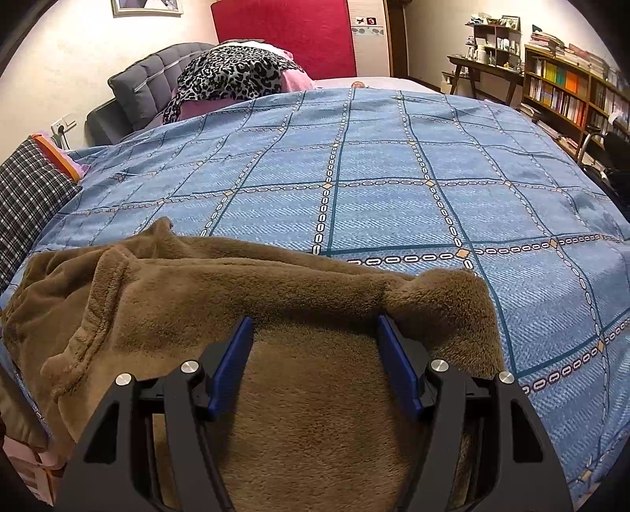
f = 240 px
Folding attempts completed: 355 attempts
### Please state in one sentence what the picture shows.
The picture shows a two-fingered gripper at a brown, fuzzy piece of fabric on the edge of a bed with a blue patterned cover.

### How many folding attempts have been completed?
A total of 355 folding attempts have been completed.

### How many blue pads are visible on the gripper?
Two blue pads are visible on the gripper.

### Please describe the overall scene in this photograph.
The photograph shows a bedroom in which a bed is covered with a blue, denim-like spread patterned with chain designs. A brown, plush piece of fabric lies at the near edge of the bed, in front of a dark gripper with blue pads. Bookshelves, a desk, a grey padded headrest and a red panel are visible in the background.

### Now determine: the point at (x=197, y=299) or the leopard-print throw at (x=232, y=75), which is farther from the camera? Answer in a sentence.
The leopard-print throw, it's more distant.

